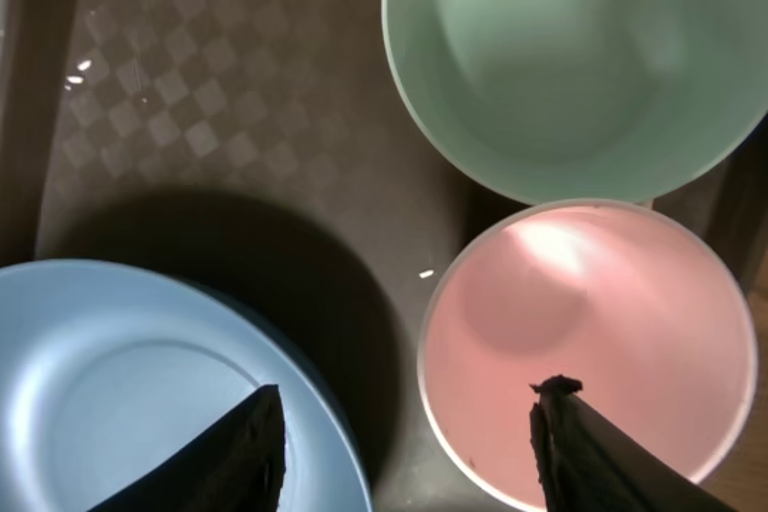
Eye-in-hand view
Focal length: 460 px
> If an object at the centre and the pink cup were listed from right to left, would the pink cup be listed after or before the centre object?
Before
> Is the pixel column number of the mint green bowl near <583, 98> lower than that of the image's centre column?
No
